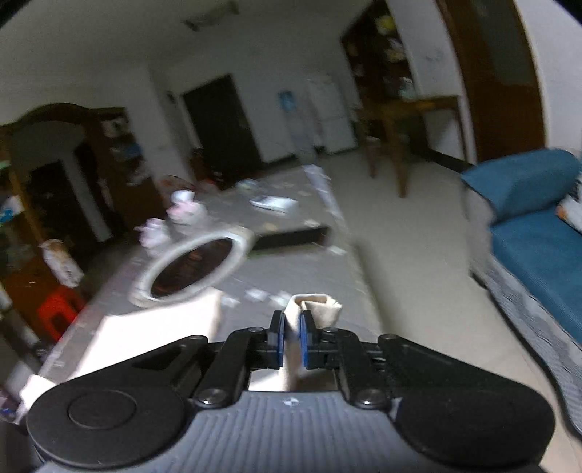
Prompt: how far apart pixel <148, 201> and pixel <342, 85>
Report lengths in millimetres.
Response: ~3875 mm.

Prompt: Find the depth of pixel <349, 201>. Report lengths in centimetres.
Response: ~241.2 cm.

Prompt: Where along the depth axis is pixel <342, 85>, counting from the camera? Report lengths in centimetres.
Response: ~414.1 cm.

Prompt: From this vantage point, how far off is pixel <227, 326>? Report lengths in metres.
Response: ~0.356 m.

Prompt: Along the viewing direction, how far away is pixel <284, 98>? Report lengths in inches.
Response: ~167.3 in.

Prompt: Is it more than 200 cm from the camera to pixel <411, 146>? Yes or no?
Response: Yes.

